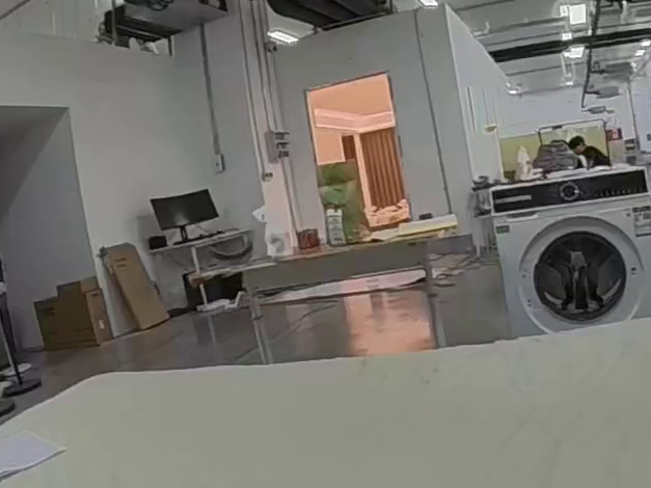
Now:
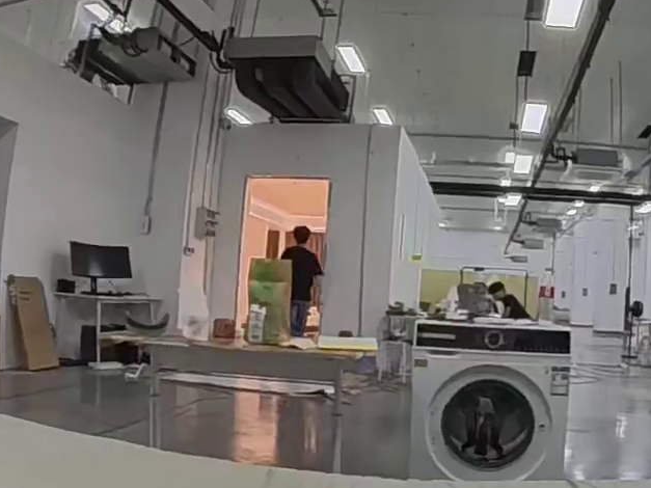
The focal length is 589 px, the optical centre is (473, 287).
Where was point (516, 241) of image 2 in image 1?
[591, 92]
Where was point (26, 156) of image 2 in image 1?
[85, 135]
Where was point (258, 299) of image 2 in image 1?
[331, 203]
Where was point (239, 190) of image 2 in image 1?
[301, 106]
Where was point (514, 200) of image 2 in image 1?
[579, 52]
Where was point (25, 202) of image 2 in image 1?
[97, 178]
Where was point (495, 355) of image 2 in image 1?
[574, 207]
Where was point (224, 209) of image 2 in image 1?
[291, 127]
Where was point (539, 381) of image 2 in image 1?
[622, 225]
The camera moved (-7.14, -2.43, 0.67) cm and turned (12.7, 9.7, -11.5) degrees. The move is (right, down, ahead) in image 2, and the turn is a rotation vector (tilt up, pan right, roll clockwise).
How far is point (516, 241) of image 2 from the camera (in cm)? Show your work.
Match in image 1: (591, 92)
Lens distortion: too large to triangulate
Depth by eye ≈ 838.2 cm
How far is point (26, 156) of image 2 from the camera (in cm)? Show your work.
Match in image 1: (85, 135)
Lens distortion: too large to triangulate
Depth by eye ≈ 451.6 cm
